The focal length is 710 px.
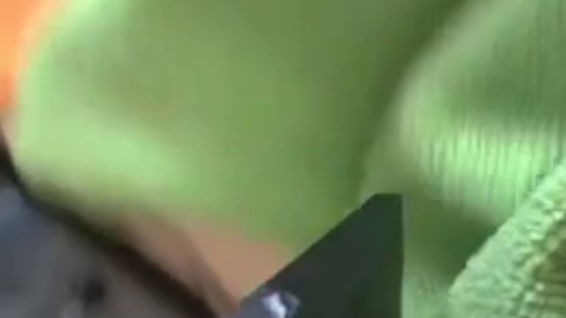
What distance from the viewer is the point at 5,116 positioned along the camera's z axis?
0.308 m

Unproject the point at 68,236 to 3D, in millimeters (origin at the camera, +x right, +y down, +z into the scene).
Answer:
(-87, 32, 328)

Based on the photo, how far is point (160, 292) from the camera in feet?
1.047

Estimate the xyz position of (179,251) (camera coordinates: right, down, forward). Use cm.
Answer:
(-4.0, 3.7, 30.7)

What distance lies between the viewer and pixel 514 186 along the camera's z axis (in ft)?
0.366

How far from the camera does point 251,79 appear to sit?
0.142m

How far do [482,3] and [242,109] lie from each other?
0.177ft

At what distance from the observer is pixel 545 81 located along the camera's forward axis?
10.9cm

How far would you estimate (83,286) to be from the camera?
0.329 m

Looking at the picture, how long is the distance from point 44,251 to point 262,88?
21.6cm

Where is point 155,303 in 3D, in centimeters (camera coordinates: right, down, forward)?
(-5.1, 6.0, 32.2)

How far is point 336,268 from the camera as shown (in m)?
0.079

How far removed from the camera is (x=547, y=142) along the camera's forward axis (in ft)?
0.365

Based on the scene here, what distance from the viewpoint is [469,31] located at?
0.116 m

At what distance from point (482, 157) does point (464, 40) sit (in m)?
0.020
